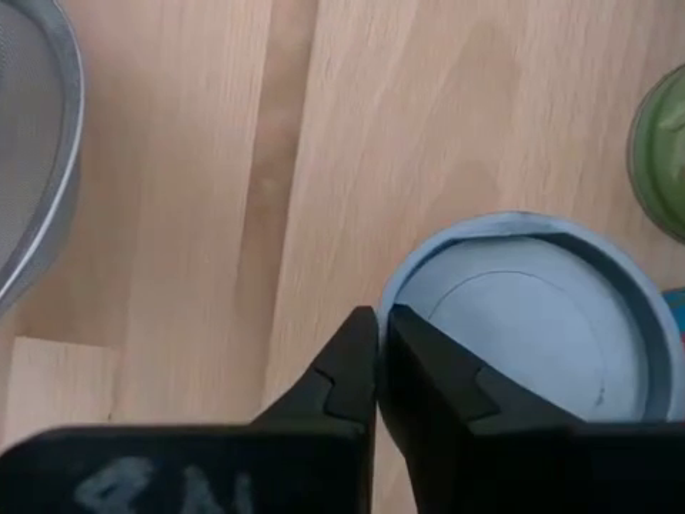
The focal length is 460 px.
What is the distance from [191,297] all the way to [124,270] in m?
0.03

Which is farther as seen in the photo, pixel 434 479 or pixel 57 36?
pixel 57 36

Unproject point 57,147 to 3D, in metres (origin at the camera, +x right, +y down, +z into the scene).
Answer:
(-0.079, -0.030, 0.127)

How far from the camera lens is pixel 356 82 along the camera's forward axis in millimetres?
152

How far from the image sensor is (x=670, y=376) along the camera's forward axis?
0.10 meters

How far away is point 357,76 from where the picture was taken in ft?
0.50

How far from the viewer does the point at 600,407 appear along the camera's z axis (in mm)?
108

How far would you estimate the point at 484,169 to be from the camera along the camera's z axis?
6.12 inches

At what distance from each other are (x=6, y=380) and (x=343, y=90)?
187 millimetres

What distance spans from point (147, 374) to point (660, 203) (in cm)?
20.7

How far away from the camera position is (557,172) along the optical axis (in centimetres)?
15.7

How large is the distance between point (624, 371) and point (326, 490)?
10.0cm

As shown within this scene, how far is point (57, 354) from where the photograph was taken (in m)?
0.20

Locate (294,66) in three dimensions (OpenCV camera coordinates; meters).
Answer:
(-0.020, -0.081, 0.196)

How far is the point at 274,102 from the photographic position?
0.645 ft

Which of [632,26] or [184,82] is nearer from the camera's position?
[632,26]

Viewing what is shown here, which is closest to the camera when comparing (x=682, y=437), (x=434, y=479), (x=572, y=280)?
(x=682, y=437)

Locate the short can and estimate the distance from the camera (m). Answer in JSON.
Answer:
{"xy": [540, 321], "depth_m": 0.108}
